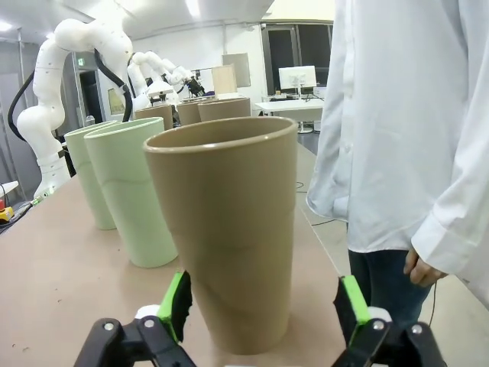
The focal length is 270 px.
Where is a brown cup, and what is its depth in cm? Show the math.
Pixel: (234, 107)
Endpoints: (199, 111), (249, 106)
Apparent size = √((249 − 199)² + (111 − 106)²) = 50 px
Real size ≈ 8.1 cm
Distance = focal length × real size / apparent size = 270 × 8.1 / 50 = 43.7 cm
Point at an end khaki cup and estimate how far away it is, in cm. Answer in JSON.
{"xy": [223, 173], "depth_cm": 11.6}
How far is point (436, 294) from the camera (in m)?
1.191
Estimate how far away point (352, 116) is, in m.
0.446
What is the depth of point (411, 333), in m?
0.073
